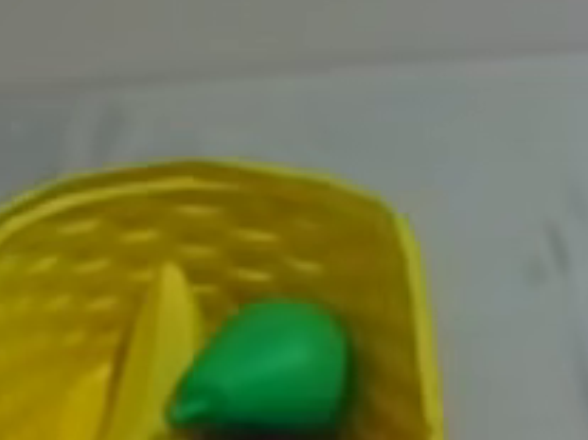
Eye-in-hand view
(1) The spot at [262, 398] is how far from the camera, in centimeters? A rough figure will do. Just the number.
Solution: 45
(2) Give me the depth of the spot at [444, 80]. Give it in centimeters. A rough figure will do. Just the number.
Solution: 68
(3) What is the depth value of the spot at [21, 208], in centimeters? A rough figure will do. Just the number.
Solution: 46
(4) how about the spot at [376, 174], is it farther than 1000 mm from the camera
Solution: No.
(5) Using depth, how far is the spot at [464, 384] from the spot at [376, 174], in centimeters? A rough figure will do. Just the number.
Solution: 16
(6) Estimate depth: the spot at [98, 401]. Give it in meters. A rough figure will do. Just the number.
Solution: 0.50
